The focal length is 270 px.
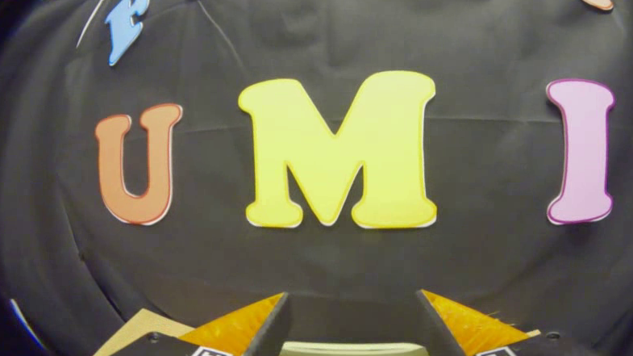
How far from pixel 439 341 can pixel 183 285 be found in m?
0.60

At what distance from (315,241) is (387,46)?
403mm

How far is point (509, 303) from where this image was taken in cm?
35.9

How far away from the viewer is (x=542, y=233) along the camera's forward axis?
0.31m

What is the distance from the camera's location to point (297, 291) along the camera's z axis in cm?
46.5

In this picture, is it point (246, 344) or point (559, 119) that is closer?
point (246, 344)

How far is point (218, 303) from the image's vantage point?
19.77 inches

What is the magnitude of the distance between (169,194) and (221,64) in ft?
1.01

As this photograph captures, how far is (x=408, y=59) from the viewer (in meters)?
0.36

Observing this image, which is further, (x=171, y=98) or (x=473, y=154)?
(x=171, y=98)

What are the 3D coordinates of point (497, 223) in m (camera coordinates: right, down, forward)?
(0.299, 0.086, 0.345)

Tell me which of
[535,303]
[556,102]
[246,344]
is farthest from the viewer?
[535,303]

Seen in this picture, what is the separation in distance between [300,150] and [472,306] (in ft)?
1.57

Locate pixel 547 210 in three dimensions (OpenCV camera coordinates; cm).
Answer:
(38.7, 6.0, 30.1)

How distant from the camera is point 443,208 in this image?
378 millimetres

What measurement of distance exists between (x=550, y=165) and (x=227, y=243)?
0.61 meters

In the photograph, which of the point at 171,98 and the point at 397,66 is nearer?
the point at 397,66

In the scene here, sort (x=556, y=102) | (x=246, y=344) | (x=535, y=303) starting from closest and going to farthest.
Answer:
(x=246, y=344) < (x=556, y=102) < (x=535, y=303)

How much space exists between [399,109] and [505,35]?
0.26 metres

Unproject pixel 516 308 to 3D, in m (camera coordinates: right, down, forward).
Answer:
(0.419, 0.325, 0.356)

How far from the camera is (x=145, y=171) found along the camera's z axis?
1.565 feet

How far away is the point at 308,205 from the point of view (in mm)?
437

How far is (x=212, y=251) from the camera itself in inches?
18.92
